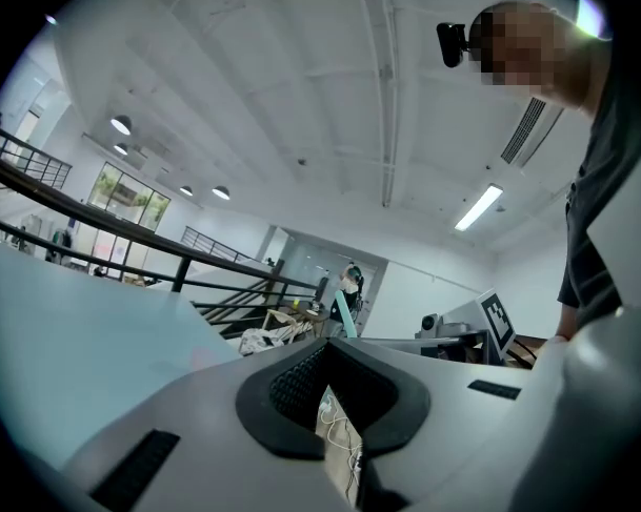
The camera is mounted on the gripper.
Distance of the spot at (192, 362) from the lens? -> Approx. 39.3 centimeters.
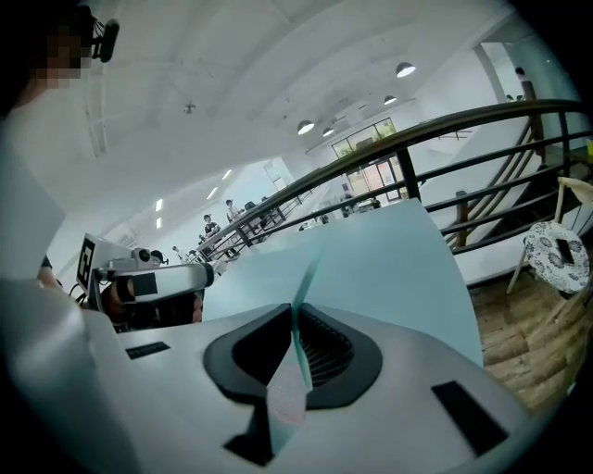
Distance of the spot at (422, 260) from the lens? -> Approx. 26.9 centimeters.
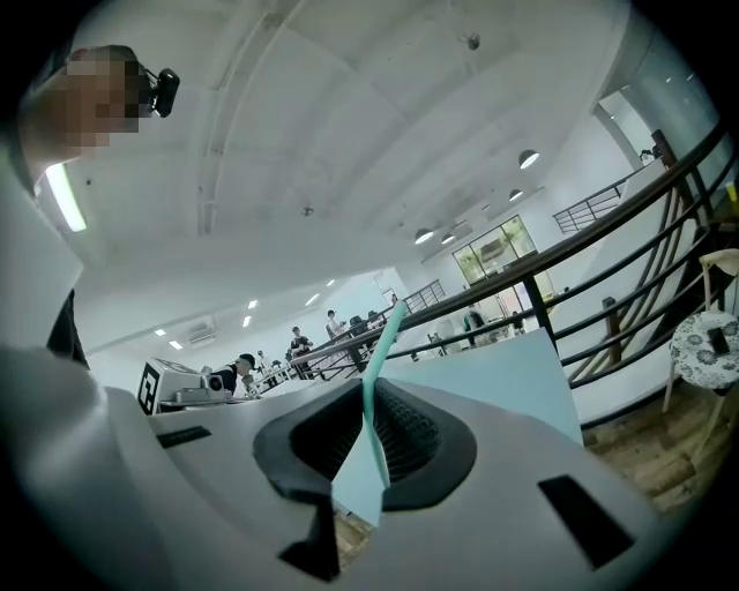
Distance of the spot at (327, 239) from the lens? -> Approx. 409.3 centimeters.
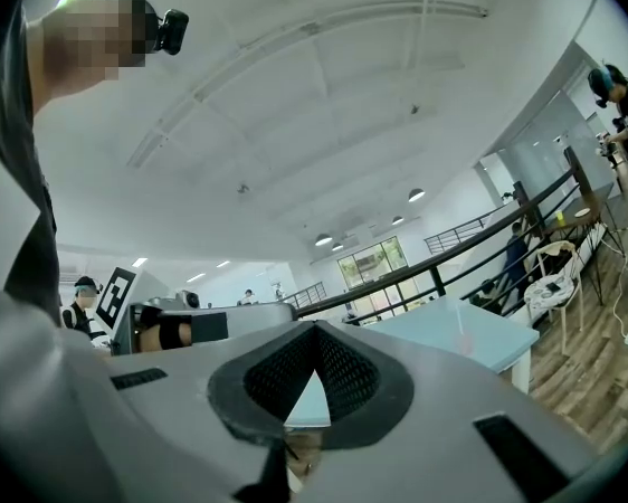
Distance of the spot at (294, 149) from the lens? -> Approx. 301.4 centimeters.
